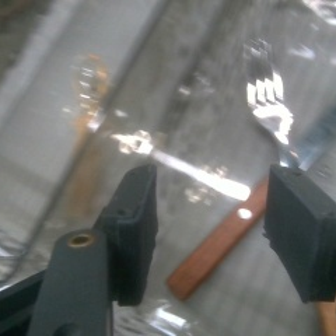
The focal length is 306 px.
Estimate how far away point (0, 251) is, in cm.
18.7
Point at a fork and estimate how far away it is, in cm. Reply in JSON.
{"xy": [272, 116], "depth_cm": 20.7}
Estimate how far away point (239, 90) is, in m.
0.22
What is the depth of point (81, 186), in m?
0.23
